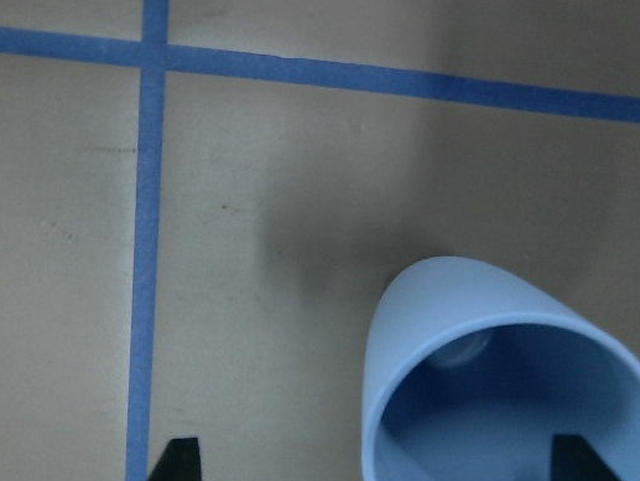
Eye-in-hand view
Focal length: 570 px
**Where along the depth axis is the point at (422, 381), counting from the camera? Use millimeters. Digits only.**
246

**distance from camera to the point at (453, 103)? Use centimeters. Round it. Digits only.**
23

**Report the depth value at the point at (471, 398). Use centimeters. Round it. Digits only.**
24

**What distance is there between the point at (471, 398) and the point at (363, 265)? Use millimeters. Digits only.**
70

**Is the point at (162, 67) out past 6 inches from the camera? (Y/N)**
Y

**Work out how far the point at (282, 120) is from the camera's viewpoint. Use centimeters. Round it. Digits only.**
23

